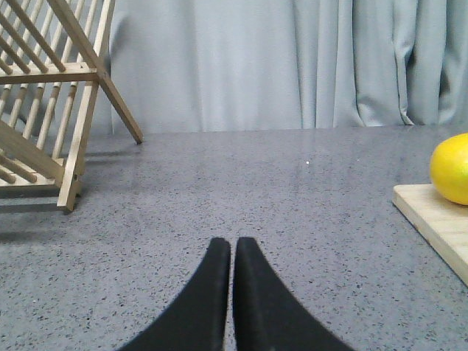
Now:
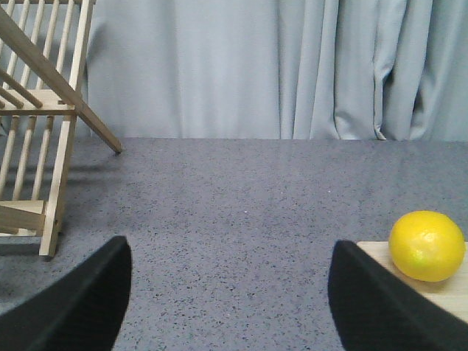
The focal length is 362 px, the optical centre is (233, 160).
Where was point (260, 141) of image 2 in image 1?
[282, 131]
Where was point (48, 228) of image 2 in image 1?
[67, 180]
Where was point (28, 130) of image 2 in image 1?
[51, 98]
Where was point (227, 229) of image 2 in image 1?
[251, 188]
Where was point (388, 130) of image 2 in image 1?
[415, 115]
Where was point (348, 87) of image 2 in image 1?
[369, 70]
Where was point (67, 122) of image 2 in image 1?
[89, 87]
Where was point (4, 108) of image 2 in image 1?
[30, 73]
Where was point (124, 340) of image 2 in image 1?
[144, 268]
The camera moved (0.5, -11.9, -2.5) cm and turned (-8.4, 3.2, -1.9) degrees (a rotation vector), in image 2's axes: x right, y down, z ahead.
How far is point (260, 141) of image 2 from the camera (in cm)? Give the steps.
In image 1: (282, 131)
Lens distortion: small
Corrected for the turn = (282, 131) rotated by (8.4, -3.2, 1.9) degrees = (264, 78)
Shift in y = 78 - 141 = -63 px
Pixels from centre = 78 - 160 = -82 px
Depth = (focal length × move down - pixels from centre × move ahead) / shift = (362 × (-11.9) - (-82) × (-2.5)) / (-63) = (-4307.8 - 205) / (-63) = -4512.8 / (-63) = 71.6 cm
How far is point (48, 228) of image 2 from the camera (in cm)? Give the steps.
In image 1: (67, 180)
Lens distortion: small
Corrected for the turn = (67, 180) rotated by (8.4, -3.2, 1.9) degrees = (41, 121)
Shift in y = 121 - 228 = -107 px
Pixels from centre = 121 - 160 = -39 px
Depth = (focal length × move down - pixels from centre × move ahead) / shift = (362 × (-11.9) - (-39) × (-2.5)) / (-107) = (-4307.8 - 97.5) / (-107) = -4405.3 / (-107) = 41.2 cm
